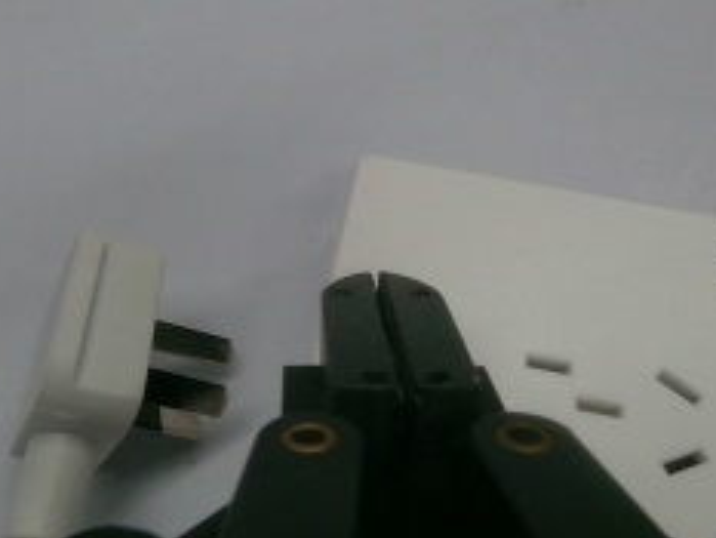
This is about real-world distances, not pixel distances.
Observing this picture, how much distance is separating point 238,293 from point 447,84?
89 millimetres

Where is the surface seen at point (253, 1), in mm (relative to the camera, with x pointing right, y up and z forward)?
(-33, 82, 207)

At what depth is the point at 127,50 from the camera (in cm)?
19.1

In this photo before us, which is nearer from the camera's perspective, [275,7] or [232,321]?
[232,321]

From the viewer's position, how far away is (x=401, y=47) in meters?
0.200

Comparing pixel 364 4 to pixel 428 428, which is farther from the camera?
pixel 364 4

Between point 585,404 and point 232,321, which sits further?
point 232,321

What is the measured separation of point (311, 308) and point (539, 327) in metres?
0.051

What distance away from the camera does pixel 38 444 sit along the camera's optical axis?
10.5 cm

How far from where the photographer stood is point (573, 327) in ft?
0.415

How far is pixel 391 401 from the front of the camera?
79 mm

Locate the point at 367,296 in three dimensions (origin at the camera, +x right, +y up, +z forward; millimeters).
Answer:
(1, -4, 99)

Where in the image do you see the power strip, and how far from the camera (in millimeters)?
[606, 305], 130 millimeters

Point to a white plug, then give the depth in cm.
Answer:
[106,342], 10.6 cm

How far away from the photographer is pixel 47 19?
0.195 meters

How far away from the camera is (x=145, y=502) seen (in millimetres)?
126

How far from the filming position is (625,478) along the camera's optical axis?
0.368 ft

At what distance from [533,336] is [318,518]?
0.076m
